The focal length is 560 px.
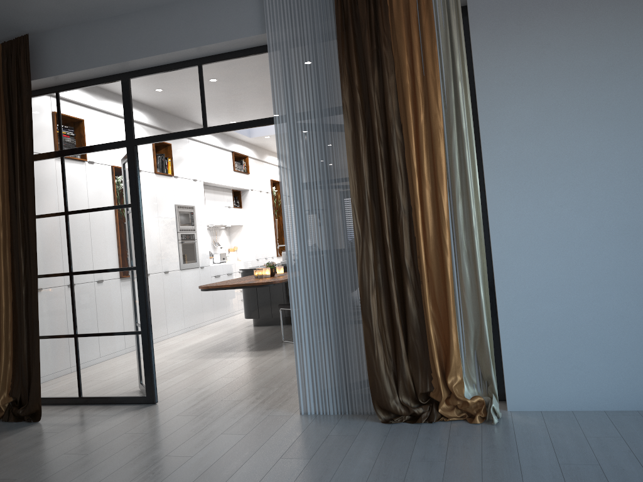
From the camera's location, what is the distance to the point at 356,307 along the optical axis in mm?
3746

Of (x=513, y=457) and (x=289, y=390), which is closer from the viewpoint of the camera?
(x=513, y=457)

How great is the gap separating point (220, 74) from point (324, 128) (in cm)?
109

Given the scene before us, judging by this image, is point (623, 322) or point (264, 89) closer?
point (623, 322)

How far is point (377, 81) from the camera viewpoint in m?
3.69

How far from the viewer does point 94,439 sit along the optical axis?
3717mm

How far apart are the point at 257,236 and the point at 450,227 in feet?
27.1

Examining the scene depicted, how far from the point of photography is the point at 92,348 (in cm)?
464

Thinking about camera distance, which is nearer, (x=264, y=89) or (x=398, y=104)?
(x=398, y=104)

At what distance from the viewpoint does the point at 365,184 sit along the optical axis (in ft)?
11.9

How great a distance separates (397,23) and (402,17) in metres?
0.05

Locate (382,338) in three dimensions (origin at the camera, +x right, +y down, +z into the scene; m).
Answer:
(0.39, 0.72, 3.56)

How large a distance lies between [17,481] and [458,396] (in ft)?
8.45

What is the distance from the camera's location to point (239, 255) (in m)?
11.4

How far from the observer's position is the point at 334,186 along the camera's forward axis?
3796 millimetres

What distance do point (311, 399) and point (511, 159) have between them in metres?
2.08

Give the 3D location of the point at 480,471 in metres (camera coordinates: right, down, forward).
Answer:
(0.77, 1.18, 2.69)

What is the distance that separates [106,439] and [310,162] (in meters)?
2.30

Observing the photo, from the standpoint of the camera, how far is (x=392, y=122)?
3.63m

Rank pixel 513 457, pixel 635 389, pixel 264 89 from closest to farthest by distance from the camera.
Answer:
1. pixel 513 457
2. pixel 635 389
3. pixel 264 89

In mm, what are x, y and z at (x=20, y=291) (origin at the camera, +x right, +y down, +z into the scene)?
(-2403, 520, 4443)

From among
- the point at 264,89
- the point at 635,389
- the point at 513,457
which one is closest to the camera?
the point at 513,457

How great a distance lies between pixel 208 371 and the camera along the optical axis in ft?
18.0
